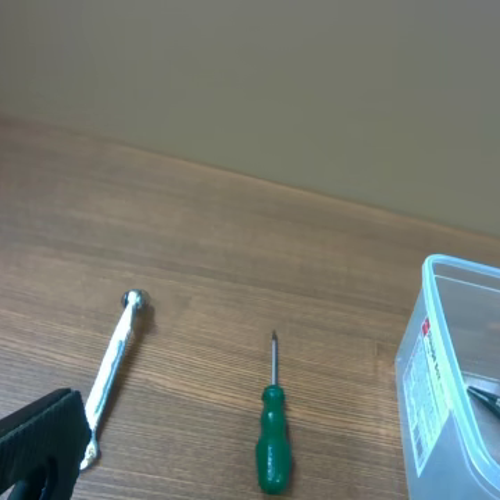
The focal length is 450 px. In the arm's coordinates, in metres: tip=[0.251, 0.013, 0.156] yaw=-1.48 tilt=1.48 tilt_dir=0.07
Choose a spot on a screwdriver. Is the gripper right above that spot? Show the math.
Screwdriver: at (272, 445)
Where the gripper would land: below the picture
Gap right in the picture ≈ 0.018 m
Gap up in the picture ≈ 0.101 m
Picture right, in the arm's axes = (cos(yaw), sin(yaw)) = (cos(-1.48), sin(-1.48)) = (0.091, -0.996)
Picture up, in the arm's axes = (-sin(yaw), cos(yaw)) = (0.996, 0.091)
Move = gap right · picture right + gap up · picture up = 0.018 · (0.091, -0.996) + 0.101 · (0.996, 0.091) = (0.102, -0.009) m
Goal = tip + move = (0.251, 0.013) + (0.102, -0.009) = (0.353, 0.004) m
Distance to move = √(0.102² + (-0.009)²) = 0.102 m
Lined up (within 0.02 m)? 0.102 ≥ 0.02, so no
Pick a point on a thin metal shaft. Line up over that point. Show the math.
Thin metal shaft: at (272, 353)
Where the gripper would land: below the picture
Gap right in the picture ≈ 0.016 m
Gap up in the picture ≈ 0.189 m
Picture right, in the arm's axes = (cos(yaw), sin(yaw)) = (cos(-1.48), sin(-1.48)) = (0.091, -0.996)
Picture up, in the arm's axes = (-sin(yaw), cos(yaw)) = (0.996, 0.091)
Move = gap right · picture right + gap up · picture up = 0.016 · (0.091, -0.996) + 0.189 · (0.996, 0.091) = (0.190, 0.001) m
Goal = tip + move = (0.251, 0.013) + (0.190, 0.001) = (0.441, 0.014) m
Distance to move = √(0.190² + 0.001²) = 0.190 m
Lined up already (within 0.02 m)? 0.190 ≥ 0.02, so no
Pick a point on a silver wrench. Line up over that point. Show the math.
Silver wrench: at (134, 300)
Where the gripper would land: below the picture
Gap right in the picture ≈ -0.093 m
Gap up in the picture ≈ 0.200 m
Picture right, in the arm's axes = (cos(yaw), sin(yaw)) = (cos(-1.48), sin(-1.48)) = (0.091, -0.996)
Picture up, in the arm's axes = (-sin(yaw), cos(yaw)) = (0.996, 0.091)
Move = gap right · picture right + gap up · picture up = -0.093 · (0.091, -0.996) + 0.200 · (0.996, 0.091) = (0.191, 0.111) m
Goal = tip + move = (0.251, 0.013) + (0.191, 0.111) = (0.442, 0.124) m
Distance to move = √(0.191² + 0.111²) = 0.221 m
Lined up already (within 0.02 m)? 0.221 ≥ 0.02, so no
